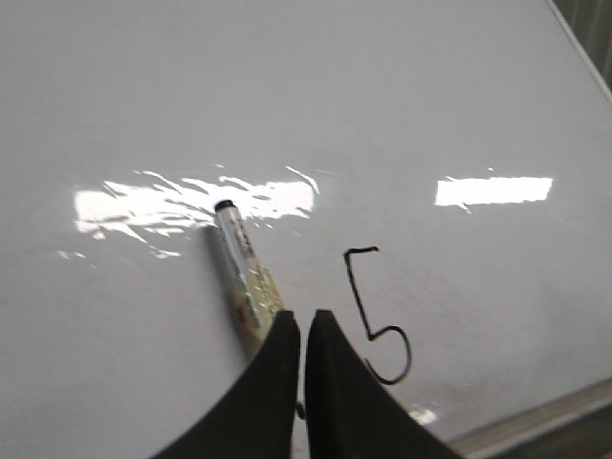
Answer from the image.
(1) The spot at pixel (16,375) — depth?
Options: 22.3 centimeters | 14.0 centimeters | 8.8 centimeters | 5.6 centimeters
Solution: 22.3 centimeters
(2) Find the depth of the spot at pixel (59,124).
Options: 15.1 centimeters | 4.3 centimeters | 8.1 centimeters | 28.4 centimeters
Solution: 28.4 centimeters
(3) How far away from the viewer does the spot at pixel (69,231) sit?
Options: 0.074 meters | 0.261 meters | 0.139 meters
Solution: 0.261 meters
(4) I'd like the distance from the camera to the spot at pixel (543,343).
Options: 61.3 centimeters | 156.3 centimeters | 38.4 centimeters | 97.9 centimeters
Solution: 38.4 centimeters
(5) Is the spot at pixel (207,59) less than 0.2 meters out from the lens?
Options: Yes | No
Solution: No
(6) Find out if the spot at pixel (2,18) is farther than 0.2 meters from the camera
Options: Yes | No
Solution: Yes
